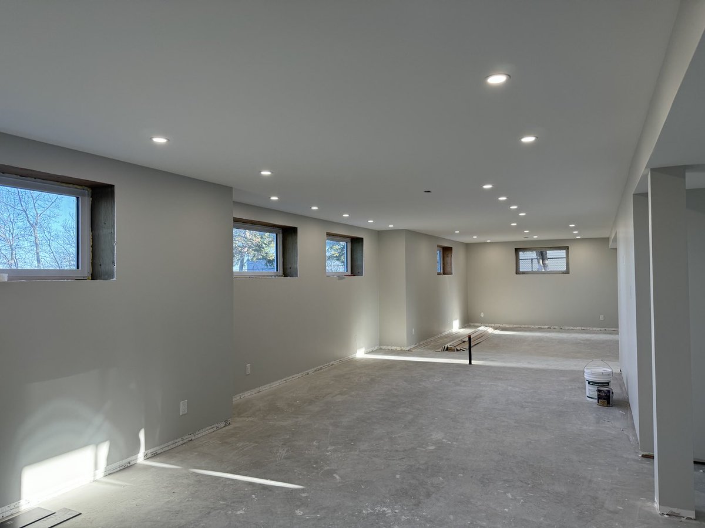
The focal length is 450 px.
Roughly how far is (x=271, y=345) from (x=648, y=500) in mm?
4320

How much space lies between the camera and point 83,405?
3139 mm

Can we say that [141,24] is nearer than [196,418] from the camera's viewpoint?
Yes

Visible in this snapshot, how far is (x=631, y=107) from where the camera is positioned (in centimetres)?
240

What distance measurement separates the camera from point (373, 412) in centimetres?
483

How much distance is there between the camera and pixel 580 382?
20.0 feet

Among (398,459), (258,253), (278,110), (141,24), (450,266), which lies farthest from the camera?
(450,266)

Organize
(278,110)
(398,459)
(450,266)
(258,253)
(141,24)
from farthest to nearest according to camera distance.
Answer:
1. (450,266)
2. (258,253)
3. (398,459)
4. (278,110)
5. (141,24)

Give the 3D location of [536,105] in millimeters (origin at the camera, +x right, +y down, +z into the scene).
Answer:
(979, -845, 2371)

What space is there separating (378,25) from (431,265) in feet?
28.5

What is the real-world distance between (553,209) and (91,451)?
6.03m

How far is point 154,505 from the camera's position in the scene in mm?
2863

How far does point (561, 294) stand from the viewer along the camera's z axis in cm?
1182

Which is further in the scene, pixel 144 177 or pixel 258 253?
pixel 258 253

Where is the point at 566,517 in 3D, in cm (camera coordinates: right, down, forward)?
(129, 153, 269)

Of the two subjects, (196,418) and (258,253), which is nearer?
(196,418)

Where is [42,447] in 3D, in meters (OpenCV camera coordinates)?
(-2.01, 1.19, 2.89)

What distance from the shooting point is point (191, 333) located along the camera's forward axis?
4.07 m

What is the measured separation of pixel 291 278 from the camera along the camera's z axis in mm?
6391

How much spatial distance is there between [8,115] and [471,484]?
12.1 ft

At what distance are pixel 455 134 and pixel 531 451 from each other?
2.69m

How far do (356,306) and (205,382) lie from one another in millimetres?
4206

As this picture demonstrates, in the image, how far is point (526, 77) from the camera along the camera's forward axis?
202 centimetres
